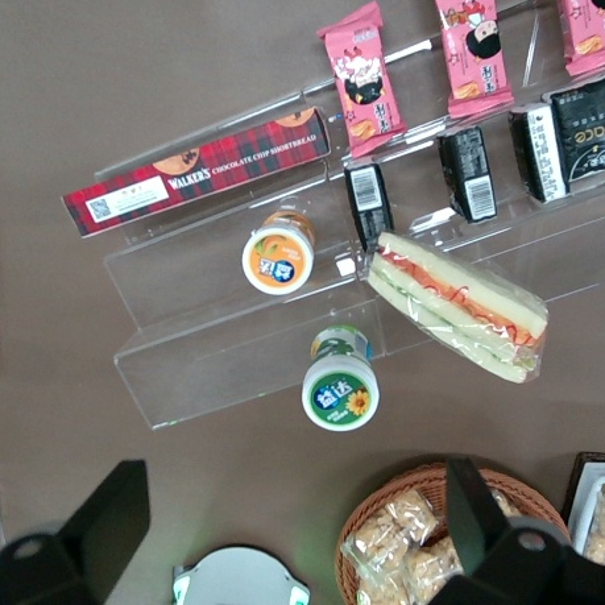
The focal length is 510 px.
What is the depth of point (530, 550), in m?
0.093
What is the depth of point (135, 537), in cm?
13.0
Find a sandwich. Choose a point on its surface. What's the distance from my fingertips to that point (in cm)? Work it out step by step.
Where the fingertips would meet: pixel (302, 464), depth ≈ 15.5 cm
Sandwich: pixel (493, 322), depth ≈ 33.6 cm
Ahead = object depth - fingertip depth = 33.6 - 15.5 = 18.1 cm
Right of the fingertips ≈ 11.5 cm
Down from the fingertips ≈ -3.2 cm
Distance = √(ahead² + right² + down²) = √(18.1² + 11.5² + (-3.2)²) = 21.7 cm
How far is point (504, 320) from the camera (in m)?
0.332
